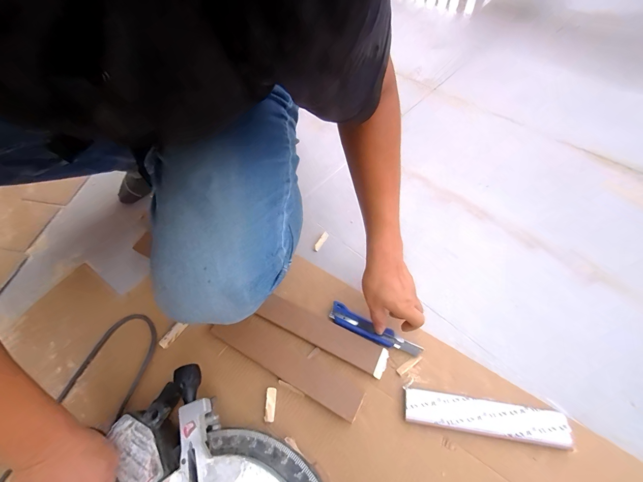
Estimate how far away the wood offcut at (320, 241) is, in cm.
65.9
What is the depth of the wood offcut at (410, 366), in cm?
51.2
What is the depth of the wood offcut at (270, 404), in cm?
49.2
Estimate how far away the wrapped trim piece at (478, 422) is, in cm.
46.0
